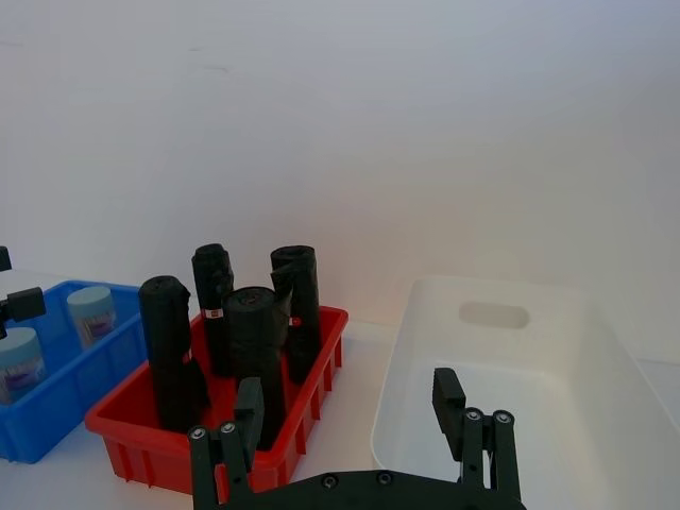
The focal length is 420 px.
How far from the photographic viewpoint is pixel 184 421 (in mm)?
411

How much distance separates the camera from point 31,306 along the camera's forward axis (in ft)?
0.90

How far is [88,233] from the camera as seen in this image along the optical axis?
2.335ft

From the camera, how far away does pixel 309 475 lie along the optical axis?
0.38 meters

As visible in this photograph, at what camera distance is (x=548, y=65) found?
44.1cm

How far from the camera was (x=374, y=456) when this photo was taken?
10.09 inches

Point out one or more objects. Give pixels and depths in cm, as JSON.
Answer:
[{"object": "cotton swabs", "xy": [90, 312], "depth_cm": 51.4}]

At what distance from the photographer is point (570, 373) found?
0.46m

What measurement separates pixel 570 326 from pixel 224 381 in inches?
15.79

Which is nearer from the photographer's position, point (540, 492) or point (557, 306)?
point (540, 492)

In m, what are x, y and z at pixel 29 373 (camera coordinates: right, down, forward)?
(-0.335, 0.128, 0.450)

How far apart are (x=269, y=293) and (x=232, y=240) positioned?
0.30m

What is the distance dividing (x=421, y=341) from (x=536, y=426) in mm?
150

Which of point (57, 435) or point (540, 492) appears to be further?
point (57, 435)

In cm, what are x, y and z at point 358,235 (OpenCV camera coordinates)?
(2.8, -2.8, 57.6)

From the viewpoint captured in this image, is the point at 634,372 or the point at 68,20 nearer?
the point at 634,372

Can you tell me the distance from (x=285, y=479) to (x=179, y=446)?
9.2cm

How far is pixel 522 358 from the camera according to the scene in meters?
0.49
